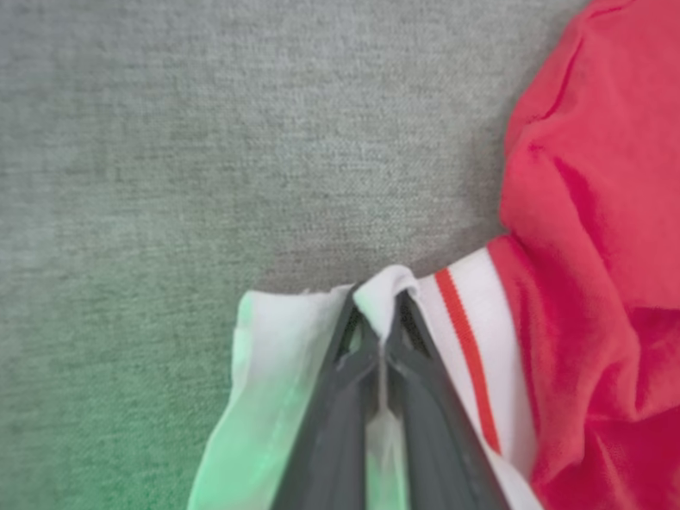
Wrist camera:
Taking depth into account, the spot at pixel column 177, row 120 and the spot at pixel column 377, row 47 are 48 millimeters apart.
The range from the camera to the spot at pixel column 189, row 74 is 92 millimeters.
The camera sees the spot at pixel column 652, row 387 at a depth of 96 millimeters.
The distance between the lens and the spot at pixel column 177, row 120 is 91 millimeters.
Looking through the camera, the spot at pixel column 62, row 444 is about 88 millimeters away.
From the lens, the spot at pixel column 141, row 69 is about 91 millimeters away.
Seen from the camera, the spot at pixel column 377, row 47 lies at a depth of 96 millimeters.
